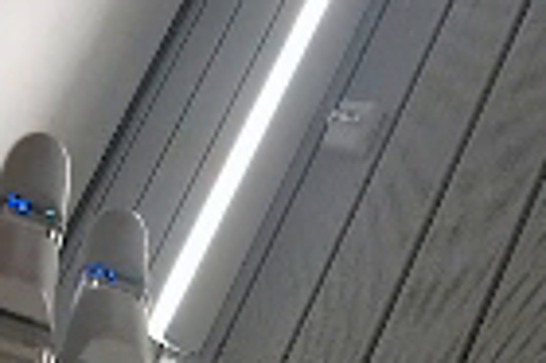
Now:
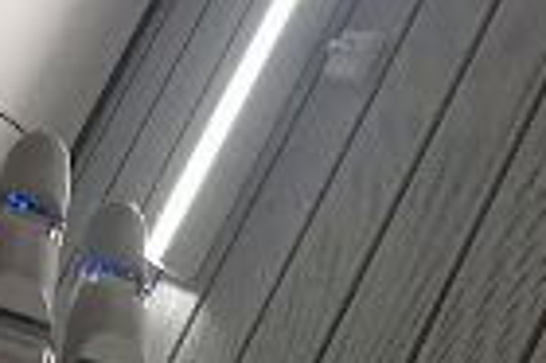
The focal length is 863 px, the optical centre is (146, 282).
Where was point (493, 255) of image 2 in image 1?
[509, 326]
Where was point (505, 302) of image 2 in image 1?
out of view
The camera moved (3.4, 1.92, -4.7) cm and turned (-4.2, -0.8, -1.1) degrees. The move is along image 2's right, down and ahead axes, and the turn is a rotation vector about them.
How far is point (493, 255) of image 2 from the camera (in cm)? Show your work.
Match in image 1: (509, 326)
Lens distortion: small
With the camera's turn undone = (509, 326) rotated by (4.2, 0.8, 1.1) degrees = (522, 270)
Parallax in x = 522 − 493 = 29 px
Pixels from centre = 522 − 146 = 376 px
Depth = (focal length × move right − pixels from centre × move ahead) / parallax = (863 × 3.4 − 376 × (-4.7)) / 29 = (2934.2 − (-1767.2)) / 29 = 4701.4 / 29 = 162.1 cm
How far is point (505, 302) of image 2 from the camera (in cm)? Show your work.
Match in image 1: out of view, so can't triangulate
Depth by eye ≈ 154.0 cm
